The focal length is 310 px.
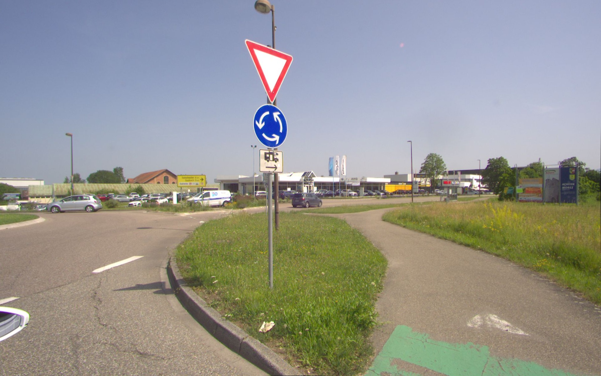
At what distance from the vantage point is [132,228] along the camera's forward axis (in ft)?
42.1

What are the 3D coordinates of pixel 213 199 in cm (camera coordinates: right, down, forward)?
(-963, 64, 3401)

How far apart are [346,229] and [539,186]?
3352cm

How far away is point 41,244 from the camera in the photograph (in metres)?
8.57

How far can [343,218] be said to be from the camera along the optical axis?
61.7ft

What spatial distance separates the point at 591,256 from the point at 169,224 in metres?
15.0

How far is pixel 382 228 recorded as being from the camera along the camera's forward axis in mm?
13424

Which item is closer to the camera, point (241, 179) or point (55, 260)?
point (55, 260)

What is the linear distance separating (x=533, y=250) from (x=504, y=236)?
1833 mm

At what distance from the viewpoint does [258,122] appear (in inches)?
164

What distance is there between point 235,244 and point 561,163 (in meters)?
38.7

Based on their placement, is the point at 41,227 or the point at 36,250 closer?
the point at 36,250

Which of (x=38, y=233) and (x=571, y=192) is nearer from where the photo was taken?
(x=38, y=233)

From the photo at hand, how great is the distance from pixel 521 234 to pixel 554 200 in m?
31.6

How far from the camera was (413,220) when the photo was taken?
48.5ft

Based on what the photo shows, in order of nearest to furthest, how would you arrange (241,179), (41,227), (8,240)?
(8,240) < (41,227) < (241,179)

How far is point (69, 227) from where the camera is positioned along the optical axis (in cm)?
1270

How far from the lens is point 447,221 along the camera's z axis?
39.7 ft

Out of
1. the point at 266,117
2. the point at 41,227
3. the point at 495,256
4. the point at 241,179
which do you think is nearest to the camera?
the point at 266,117

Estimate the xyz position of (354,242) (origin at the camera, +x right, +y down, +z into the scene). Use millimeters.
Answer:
(1573, 1379, 8982)

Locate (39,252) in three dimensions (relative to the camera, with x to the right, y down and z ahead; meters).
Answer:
(-6.44, 1.38, 7.56)

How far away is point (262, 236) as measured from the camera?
954 cm

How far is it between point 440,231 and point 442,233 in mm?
313
